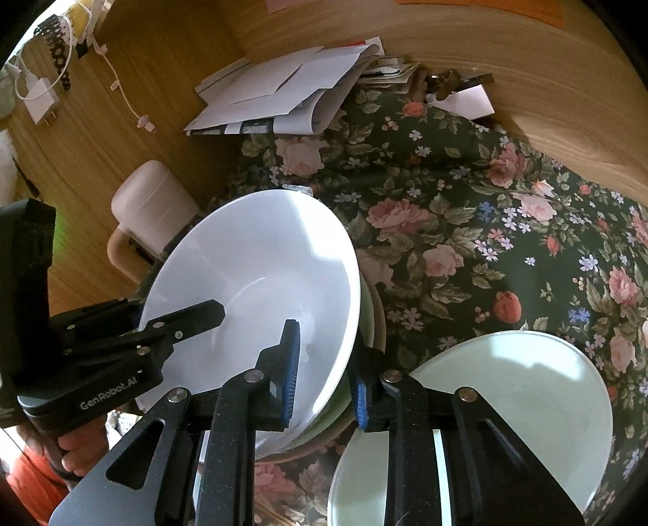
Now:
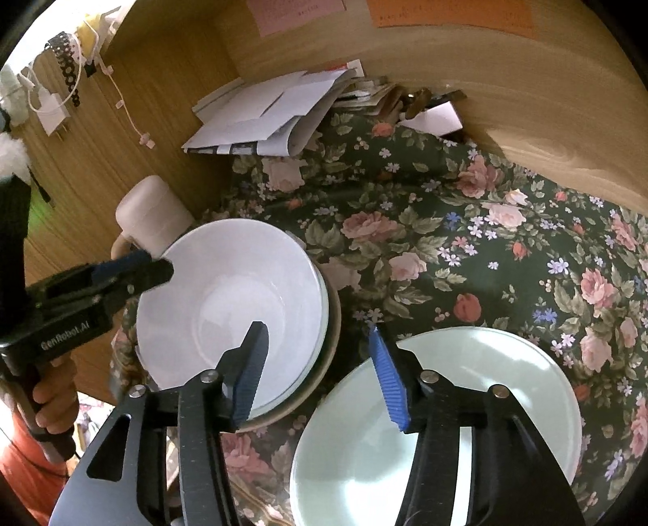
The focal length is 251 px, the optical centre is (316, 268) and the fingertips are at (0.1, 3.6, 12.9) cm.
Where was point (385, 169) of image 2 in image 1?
[415, 153]
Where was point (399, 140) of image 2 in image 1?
[431, 122]
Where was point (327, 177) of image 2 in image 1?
[350, 159]
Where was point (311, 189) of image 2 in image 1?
[330, 174]
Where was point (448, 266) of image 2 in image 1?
[486, 261]
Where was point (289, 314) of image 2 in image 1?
[321, 312]
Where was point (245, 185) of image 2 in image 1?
[255, 170]
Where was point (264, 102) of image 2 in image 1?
[278, 77]
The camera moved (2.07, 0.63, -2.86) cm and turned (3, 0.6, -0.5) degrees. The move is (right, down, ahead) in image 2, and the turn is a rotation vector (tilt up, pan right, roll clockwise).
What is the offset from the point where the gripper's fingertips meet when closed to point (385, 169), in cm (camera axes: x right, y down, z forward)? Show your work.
Same point in image 1: (415, 153)
Lens distortion: too large to triangulate
Depth ≈ 24.9 cm
Right of the camera ≈ 7.4 cm
Down from the camera ≈ -10.7 cm
Offset = (right, down, depth) - fingertips = (7.4, -10.7, 24.9) - (0.1, 3.6, 12.9) = (7.3, -14.3, 12.0) cm
Between the fingers? no
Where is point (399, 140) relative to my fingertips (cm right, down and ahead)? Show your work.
Same point in image 1: (431, 122)
Lens distortion: too large to triangulate
Depth ≈ 22.0 cm
Right of the camera ≈ 8.3 cm
Down from the camera ≈ -12.9 cm
Offset = (right, down, depth) - fingertips = (8.3, -12.9, 22.0) - (0.1, 3.6, 12.9) = (8.2, -16.5, 9.1) cm
Between the fingers? no
